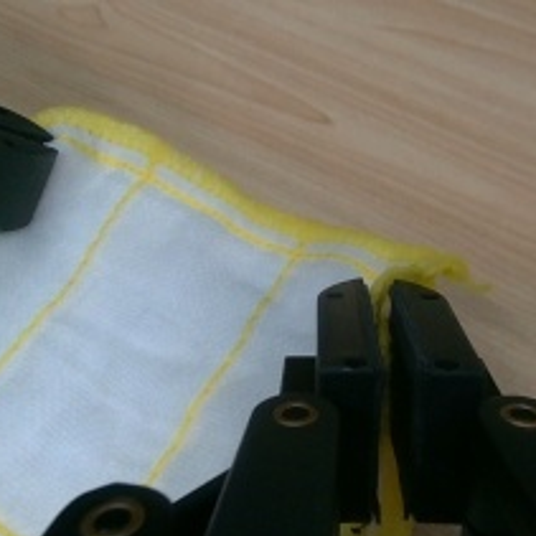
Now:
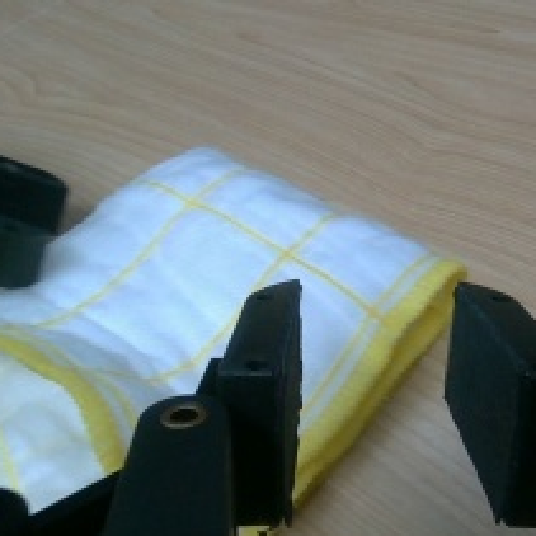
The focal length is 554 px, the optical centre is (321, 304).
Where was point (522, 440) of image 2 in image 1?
on the gripper
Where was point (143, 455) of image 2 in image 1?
on the gripper
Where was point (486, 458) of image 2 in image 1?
on the gripper
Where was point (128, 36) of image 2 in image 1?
out of view
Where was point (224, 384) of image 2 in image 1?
on the gripper
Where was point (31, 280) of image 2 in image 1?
moved
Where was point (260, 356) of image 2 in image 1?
on the gripper
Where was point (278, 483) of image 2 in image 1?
on the gripper
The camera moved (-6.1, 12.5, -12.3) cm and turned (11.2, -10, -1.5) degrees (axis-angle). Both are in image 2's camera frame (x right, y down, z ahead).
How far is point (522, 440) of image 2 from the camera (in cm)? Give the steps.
In image 1: it moves with the camera, so can't triangulate
Depth ≈ 7.6 cm
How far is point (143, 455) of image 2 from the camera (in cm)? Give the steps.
In image 1: it moves with the camera, so can't triangulate
Depth ≈ 6.1 cm
